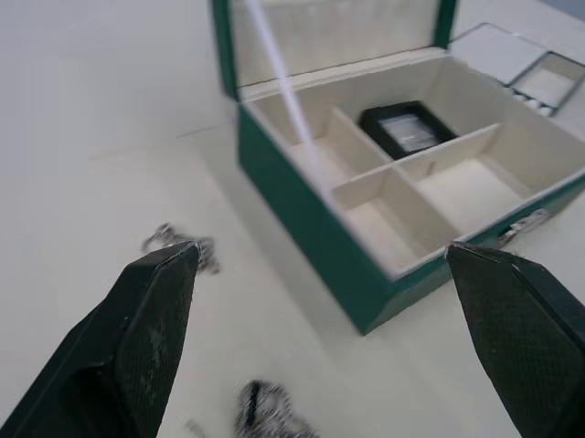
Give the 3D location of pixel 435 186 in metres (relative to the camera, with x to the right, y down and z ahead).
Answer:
(0.120, -0.027, 0.301)

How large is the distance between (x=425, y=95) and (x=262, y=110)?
188 mm

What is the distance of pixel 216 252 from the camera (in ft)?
0.806

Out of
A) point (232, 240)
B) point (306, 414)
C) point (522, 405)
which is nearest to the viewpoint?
point (522, 405)

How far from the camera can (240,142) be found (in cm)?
27.3

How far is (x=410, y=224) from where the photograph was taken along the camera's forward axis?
0.258m

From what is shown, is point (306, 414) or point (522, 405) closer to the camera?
point (522, 405)

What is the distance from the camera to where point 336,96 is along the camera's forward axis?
0.296m

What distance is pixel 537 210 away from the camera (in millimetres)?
226

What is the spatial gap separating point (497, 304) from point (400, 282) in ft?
0.322

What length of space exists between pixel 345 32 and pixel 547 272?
278 mm

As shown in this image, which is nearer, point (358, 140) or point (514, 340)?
point (514, 340)

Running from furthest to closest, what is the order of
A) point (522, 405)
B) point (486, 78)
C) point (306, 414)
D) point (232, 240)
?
1. point (486, 78)
2. point (232, 240)
3. point (306, 414)
4. point (522, 405)

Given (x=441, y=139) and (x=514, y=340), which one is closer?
(x=514, y=340)

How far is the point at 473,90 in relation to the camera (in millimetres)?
322

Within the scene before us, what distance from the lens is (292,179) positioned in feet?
0.720

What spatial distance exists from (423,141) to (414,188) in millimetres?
94

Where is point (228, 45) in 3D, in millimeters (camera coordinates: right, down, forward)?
(-41, -111, 229)

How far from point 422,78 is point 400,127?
2.19 inches

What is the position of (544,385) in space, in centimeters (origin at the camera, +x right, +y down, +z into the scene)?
(4.5, 3.0, 6.4)

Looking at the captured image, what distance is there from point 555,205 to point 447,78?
0.154 metres

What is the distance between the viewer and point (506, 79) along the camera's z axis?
423 mm

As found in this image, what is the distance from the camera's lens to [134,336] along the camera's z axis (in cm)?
6.2
